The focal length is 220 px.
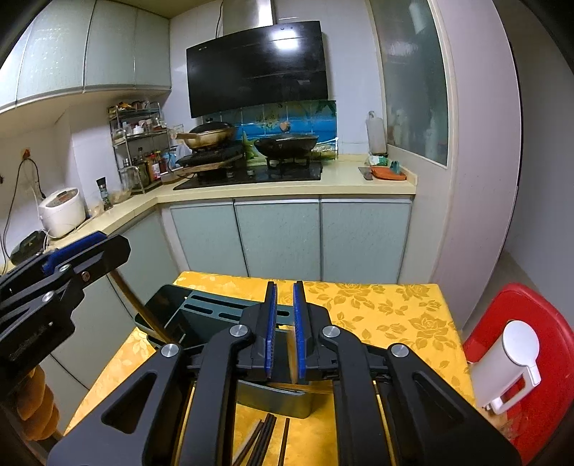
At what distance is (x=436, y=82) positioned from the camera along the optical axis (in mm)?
428

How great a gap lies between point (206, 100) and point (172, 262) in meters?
0.99

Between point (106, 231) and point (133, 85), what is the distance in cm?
90.7

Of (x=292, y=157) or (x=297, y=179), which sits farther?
(x=292, y=157)

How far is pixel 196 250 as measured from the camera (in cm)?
109.0

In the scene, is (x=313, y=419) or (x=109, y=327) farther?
(x=109, y=327)

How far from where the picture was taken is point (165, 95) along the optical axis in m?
1.20

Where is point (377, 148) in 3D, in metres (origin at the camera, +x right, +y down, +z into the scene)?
(0.522, -0.491, 1.094)

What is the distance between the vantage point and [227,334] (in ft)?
0.23

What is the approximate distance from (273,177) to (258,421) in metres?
0.89

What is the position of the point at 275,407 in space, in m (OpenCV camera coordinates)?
(-0.012, 0.215, 0.215)

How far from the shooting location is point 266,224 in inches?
37.06

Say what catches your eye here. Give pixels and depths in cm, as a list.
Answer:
- yellow bench [377,312]: 38.9 cm

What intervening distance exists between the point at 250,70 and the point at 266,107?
26.8cm

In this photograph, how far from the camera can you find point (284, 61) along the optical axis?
935 millimetres

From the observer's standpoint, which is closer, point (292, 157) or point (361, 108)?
point (292, 157)

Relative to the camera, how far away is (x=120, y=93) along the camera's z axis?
0.81 meters

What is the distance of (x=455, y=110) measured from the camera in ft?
1.24
